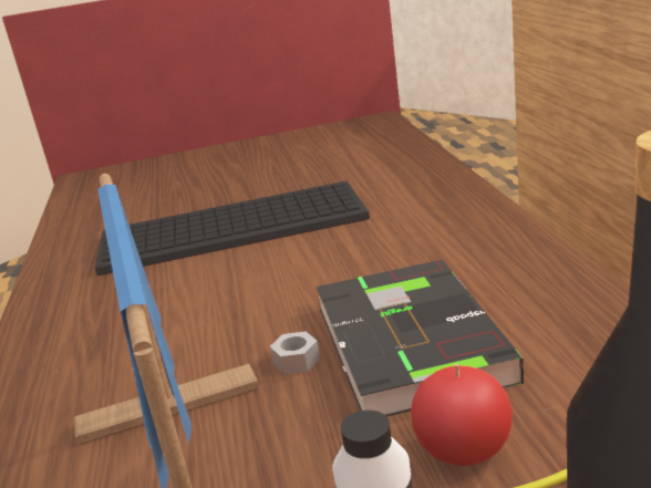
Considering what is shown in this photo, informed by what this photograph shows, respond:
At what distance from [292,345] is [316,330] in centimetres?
4.7

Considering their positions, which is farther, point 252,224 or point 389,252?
point 252,224

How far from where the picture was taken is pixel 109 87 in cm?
135.7

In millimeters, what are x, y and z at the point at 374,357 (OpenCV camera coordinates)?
(43, 98, 649)

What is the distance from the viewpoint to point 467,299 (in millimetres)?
718

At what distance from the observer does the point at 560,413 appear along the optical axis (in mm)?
590

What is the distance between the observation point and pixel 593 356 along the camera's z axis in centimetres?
65.1

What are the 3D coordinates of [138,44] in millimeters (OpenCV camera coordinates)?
(-330, -353, 1340)

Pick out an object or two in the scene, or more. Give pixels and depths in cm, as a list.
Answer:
- nut (295, 353): 68.6 cm
- keyboard (240, 224): 100.3 cm
- book (411, 333): 67.7 cm

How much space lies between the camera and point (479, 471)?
544 millimetres

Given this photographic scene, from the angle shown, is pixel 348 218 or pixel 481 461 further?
pixel 348 218

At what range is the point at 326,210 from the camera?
1.004m

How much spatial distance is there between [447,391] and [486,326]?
0.155m

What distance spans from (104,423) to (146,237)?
0.409 m

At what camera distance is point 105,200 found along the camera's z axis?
51.7 centimetres

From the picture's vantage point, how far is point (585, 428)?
0.932ft

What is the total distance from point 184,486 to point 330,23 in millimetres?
1157

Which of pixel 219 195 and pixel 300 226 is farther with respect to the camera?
pixel 219 195
